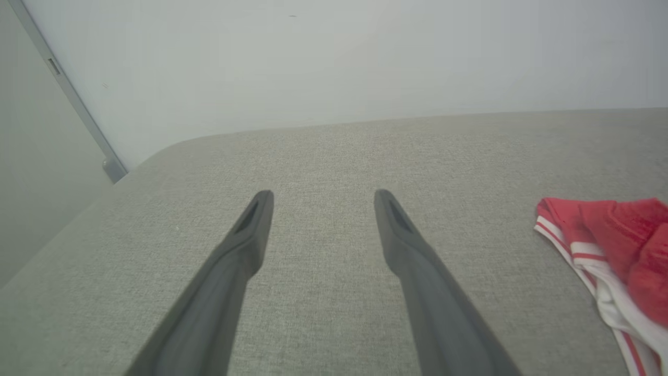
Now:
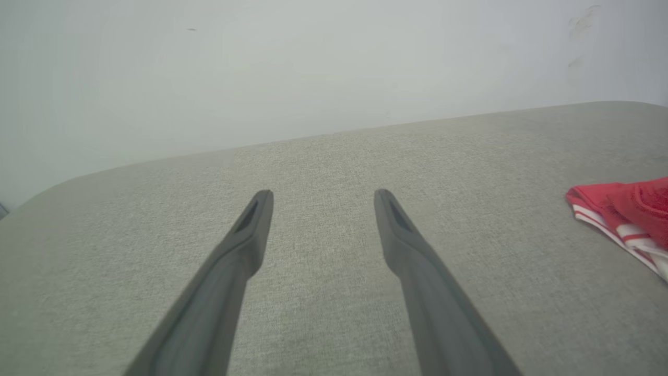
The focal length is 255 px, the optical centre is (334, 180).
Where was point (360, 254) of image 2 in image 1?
[461, 215]
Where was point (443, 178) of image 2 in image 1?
[538, 162]
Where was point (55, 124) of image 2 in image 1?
[171, 94]
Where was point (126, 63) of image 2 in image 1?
[236, 44]
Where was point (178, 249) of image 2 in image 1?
[299, 195]
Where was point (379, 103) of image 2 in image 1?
[461, 91]
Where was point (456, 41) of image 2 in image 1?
[553, 32]
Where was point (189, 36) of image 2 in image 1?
[291, 22]
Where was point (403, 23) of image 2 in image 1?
[497, 12]
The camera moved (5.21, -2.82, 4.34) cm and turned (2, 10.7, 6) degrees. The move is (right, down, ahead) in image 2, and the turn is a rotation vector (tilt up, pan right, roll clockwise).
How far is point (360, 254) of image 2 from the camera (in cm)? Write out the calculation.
In image 1: (461, 215)
Lens distortion: small
With the camera's turn undone = (461, 215) rotated by (-2, -10.7, -6) degrees = (410, 211)
Shift in x = 410 − 360 = 50 px
Pixels from centre = 410 − 334 = 76 px
Depth = (focal length × move right − pixels from centre × move ahead) ÷ shift = (255 × 5.21 − 76 × 4.34) ÷ 50 = (1328.55 − 329.84) ÷ 50 = 998.71 ÷ 50 = 20.0 cm
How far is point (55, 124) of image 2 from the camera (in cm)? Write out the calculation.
In image 1: (171, 94)
Lens distortion: too large to triangulate
Depth by eye ≈ 50.7 cm
